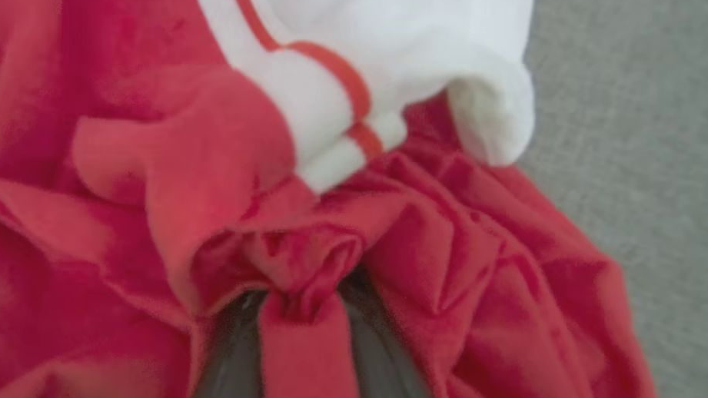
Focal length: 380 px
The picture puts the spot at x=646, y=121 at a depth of 140 mm.
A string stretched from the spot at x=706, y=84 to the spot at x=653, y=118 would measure 29 mm.
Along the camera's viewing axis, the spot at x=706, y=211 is 136 mm out.
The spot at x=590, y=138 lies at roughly 136 mm from the camera.
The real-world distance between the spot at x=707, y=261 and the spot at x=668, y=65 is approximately 71 mm.
